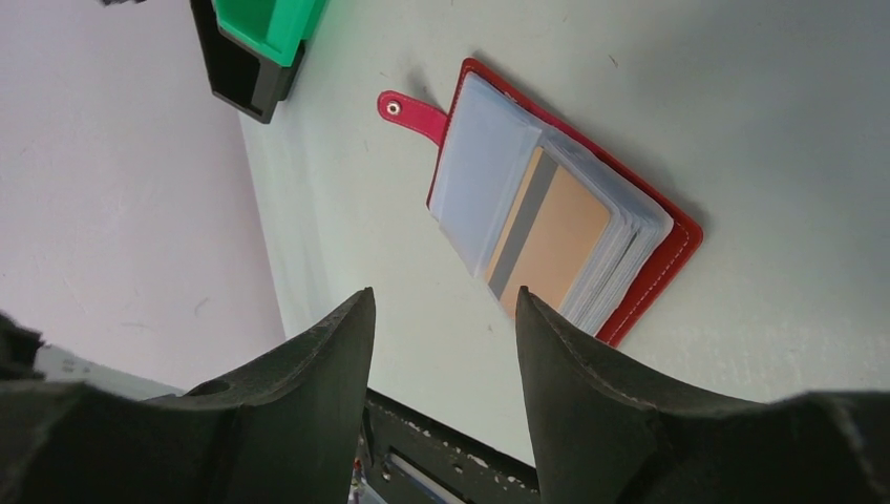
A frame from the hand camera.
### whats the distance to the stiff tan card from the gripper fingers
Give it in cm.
Distance from the fingertips to the stiff tan card: 7.7 cm.

